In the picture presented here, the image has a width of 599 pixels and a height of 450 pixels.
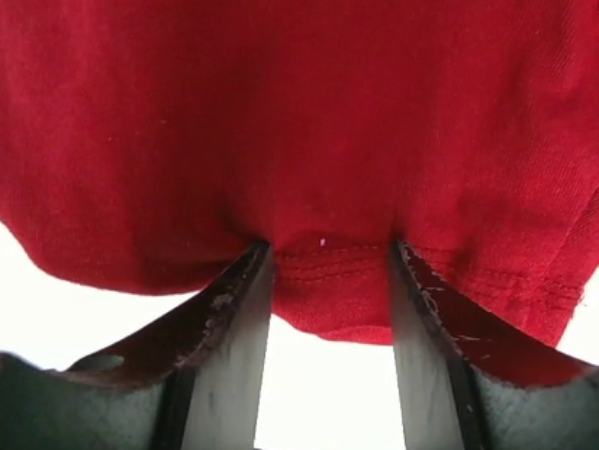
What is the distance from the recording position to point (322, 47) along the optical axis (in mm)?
115

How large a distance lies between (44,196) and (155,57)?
0.145 feet

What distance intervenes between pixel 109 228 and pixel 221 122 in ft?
0.126

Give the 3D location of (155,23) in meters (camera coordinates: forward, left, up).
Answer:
(0.112, 0.028, 0.040)

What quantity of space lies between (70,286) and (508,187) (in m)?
0.120

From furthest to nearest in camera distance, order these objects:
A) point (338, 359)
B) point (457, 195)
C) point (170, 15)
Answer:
1. point (338, 359)
2. point (457, 195)
3. point (170, 15)

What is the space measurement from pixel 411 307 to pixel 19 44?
0.095m

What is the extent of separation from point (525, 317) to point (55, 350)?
0.450 ft

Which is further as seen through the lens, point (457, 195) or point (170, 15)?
point (457, 195)

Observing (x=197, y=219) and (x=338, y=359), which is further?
(x=338, y=359)

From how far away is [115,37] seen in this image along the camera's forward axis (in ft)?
0.371

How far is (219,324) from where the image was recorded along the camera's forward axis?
0.093m

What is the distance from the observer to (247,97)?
122 mm

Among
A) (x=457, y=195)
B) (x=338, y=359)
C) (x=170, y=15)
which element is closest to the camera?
(x=170, y=15)

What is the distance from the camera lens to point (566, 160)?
0.406 ft

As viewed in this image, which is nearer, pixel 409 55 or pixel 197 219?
pixel 409 55

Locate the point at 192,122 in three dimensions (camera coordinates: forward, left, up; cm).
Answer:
(12.5, 2.3, 2.3)

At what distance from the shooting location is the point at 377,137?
126mm

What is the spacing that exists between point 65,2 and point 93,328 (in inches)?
3.76

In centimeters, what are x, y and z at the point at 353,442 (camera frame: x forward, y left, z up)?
(18.8, -1.8, -7.1)

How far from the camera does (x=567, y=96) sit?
0.384ft

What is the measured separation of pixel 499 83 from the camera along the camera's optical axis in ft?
0.390

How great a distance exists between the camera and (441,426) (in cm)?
7.9
